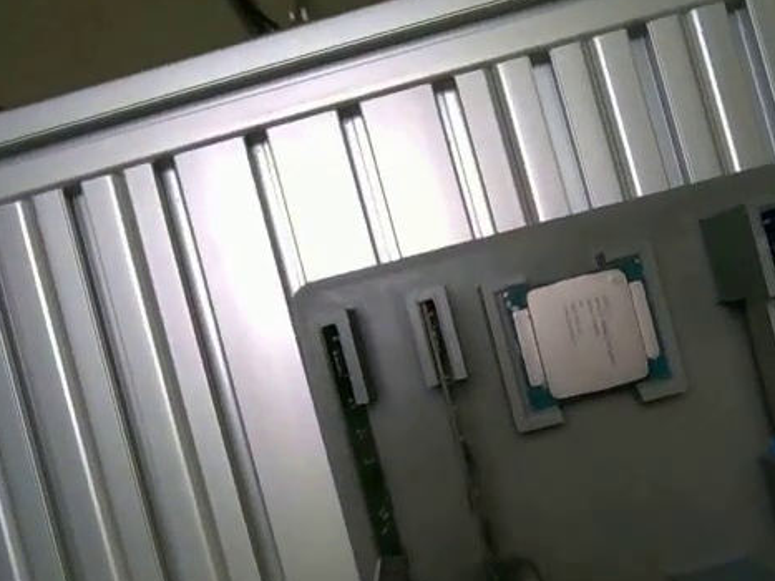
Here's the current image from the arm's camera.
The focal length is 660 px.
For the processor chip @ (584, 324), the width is 4 cm.
